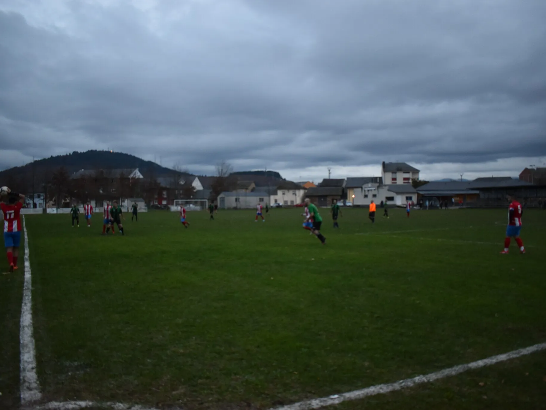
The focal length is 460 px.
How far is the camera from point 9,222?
36.2 ft

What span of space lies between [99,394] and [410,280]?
23.2 ft

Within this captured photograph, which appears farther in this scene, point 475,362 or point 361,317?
point 361,317

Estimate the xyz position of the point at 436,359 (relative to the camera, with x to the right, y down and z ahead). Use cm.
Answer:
(184, 174, 513)

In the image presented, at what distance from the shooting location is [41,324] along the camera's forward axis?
6729 millimetres

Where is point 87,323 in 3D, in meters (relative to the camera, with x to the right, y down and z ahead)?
(-2.74, 1.75, 6.77)

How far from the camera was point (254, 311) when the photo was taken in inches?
287

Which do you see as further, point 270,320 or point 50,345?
point 270,320

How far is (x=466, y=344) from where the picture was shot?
5.62m

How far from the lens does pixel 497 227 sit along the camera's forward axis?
2609 centimetres

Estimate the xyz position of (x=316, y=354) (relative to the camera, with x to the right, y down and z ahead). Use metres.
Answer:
(0.50, 1.74, 5.33)

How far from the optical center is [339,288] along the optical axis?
29.5ft

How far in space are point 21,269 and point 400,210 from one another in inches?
2396

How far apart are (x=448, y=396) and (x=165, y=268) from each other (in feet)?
29.1

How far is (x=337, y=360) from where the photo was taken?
5.15 m

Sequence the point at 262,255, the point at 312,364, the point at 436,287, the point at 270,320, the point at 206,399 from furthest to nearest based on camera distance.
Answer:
1. the point at 262,255
2. the point at 436,287
3. the point at 270,320
4. the point at 312,364
5. the point at 206,399

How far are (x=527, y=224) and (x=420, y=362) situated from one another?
28.1m

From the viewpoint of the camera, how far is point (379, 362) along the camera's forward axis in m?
5.07

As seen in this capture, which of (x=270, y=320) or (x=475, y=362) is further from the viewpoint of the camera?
(x=270, y=320)

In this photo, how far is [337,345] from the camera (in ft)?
18.4

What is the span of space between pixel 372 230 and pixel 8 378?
21.7 m

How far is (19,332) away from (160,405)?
11.1 feet

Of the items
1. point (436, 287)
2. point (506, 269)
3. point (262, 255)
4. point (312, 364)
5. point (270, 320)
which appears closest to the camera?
point (312, 364)
